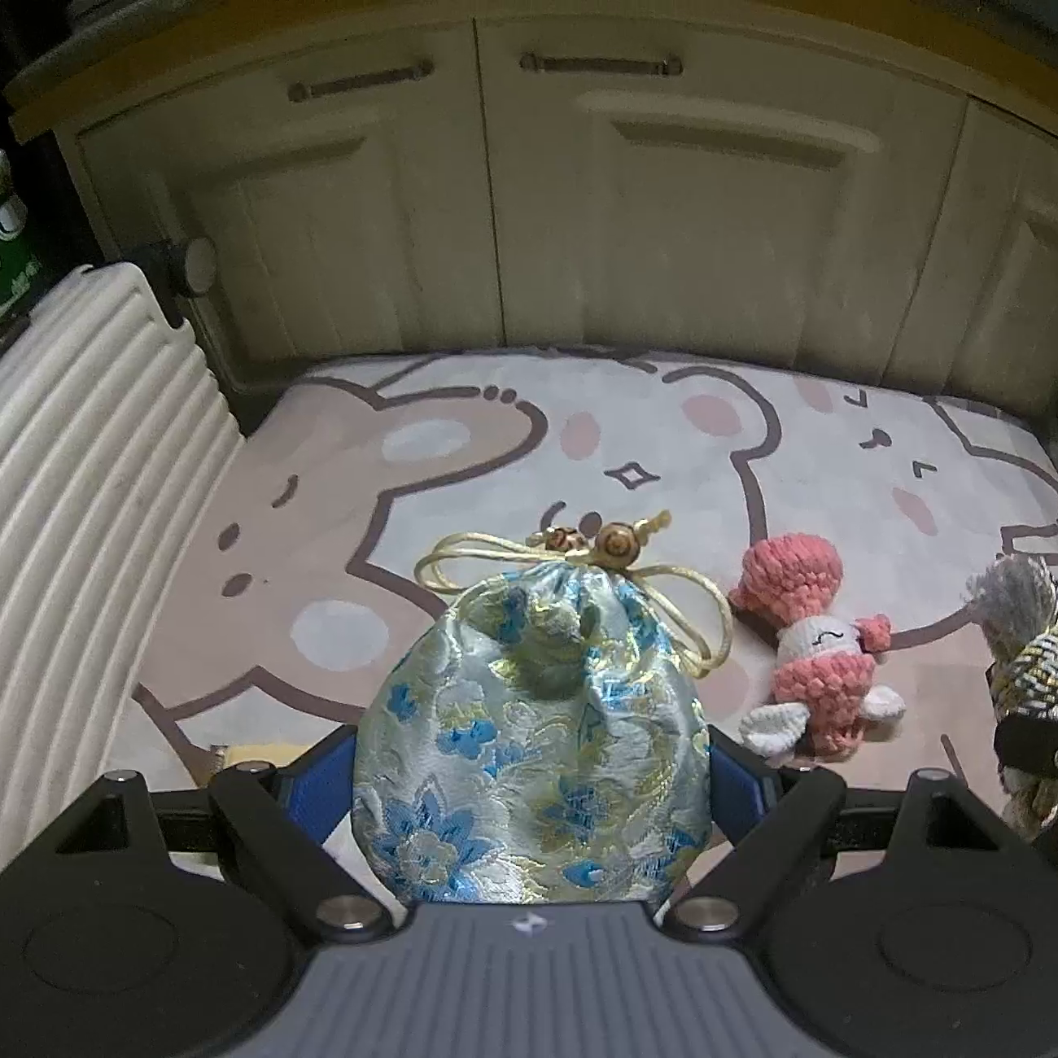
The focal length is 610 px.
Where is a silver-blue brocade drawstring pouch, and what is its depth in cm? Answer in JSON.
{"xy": [535, 747], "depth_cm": 12.9}
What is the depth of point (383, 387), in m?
0.471
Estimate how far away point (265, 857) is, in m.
0.070
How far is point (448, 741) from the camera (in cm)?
13.0
